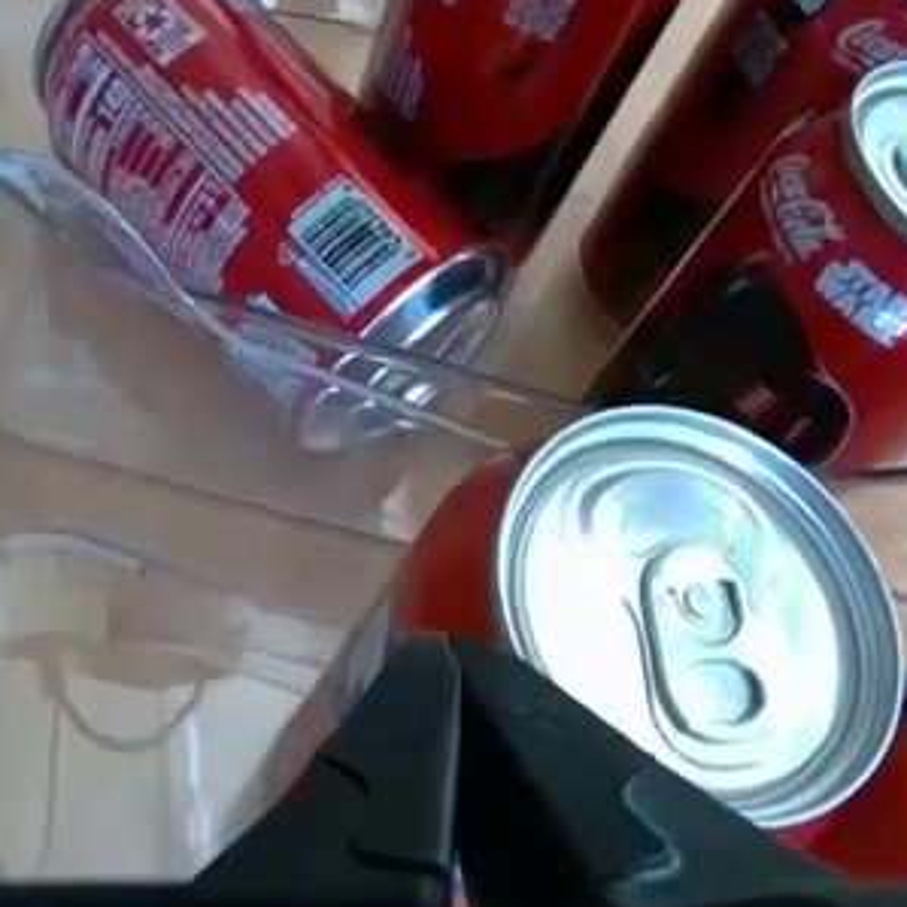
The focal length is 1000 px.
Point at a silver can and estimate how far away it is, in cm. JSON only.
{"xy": [699, 611], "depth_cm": 12.8}
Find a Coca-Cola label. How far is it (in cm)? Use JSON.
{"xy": [805, 222], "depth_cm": 18.5}
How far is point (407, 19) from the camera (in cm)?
23.4
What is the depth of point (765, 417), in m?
0.20
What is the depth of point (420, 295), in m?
0.22
